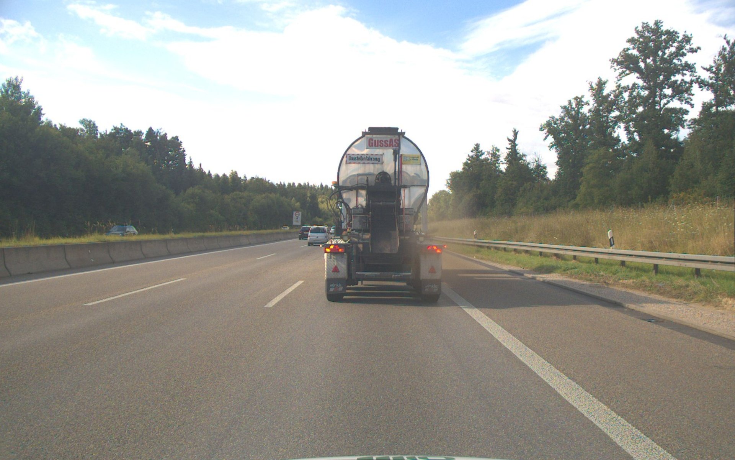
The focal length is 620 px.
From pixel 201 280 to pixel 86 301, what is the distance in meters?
5.20

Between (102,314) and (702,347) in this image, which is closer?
(702,347)

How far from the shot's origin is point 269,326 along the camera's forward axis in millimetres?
9571

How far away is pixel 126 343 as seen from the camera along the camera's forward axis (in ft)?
26.2

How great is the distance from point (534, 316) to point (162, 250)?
23.8 metres

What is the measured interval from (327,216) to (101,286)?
676cm

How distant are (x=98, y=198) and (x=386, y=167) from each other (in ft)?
216

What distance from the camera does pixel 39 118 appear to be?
6225 cm

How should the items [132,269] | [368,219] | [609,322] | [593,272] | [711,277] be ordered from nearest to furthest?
1. [609,322]
2. [368,219]
3. [711,277]
4. [593,272]
5. [132,269]

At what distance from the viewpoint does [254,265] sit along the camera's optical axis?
24.5m

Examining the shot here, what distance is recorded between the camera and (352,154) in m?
13.2

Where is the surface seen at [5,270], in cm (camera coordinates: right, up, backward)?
(-1041, -117, -1747)

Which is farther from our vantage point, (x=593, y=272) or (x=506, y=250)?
(x=506, y=250)

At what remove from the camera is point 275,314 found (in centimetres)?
1080

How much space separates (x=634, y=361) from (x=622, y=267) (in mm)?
12361

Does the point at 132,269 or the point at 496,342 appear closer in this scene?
the point at 496,342

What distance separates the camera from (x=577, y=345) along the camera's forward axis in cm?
827

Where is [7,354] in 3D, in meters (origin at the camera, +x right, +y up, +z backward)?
(-4.33, -1.44, -7.29)

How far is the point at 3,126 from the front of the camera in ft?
185

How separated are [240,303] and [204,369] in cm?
580

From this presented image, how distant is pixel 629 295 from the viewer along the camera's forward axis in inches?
565

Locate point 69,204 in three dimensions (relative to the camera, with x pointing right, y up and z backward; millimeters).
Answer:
(-31774, 2178, -64497)

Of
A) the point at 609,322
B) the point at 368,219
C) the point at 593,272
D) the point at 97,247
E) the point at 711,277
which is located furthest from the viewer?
the point at 97,247
